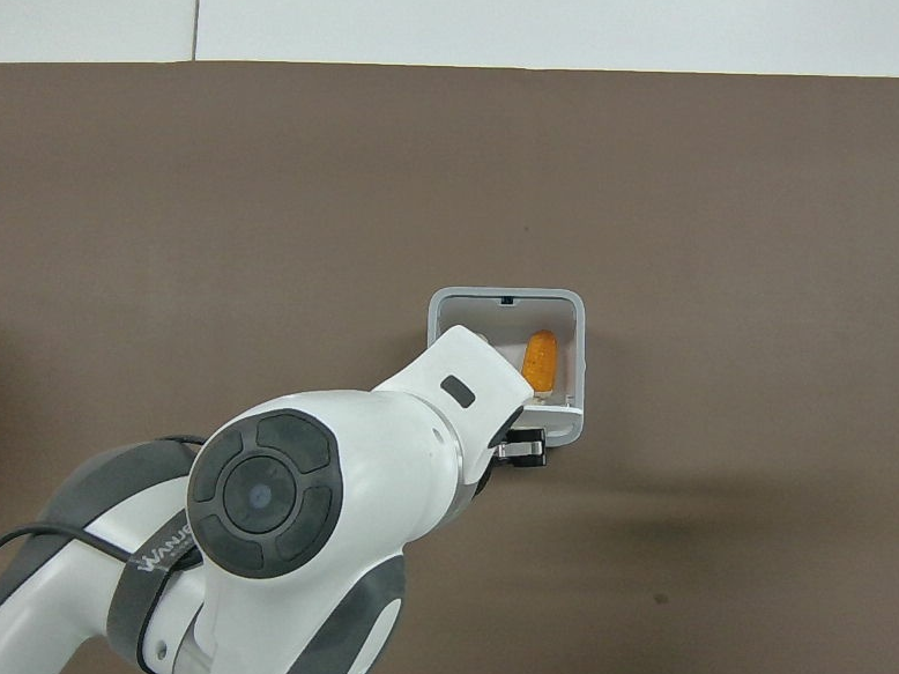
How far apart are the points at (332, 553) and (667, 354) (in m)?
0.607
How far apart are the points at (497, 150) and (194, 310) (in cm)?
38.8
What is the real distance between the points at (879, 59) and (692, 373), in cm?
44.5
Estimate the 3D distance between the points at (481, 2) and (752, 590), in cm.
74.4
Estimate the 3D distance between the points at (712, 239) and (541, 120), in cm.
24.3
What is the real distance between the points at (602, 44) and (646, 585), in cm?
62.5
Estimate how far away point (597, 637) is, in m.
0.847
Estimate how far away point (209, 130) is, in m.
0.921
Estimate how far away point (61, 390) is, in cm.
86.4
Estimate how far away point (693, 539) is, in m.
0.857
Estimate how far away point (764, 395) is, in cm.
88.5
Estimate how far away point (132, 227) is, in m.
0.894
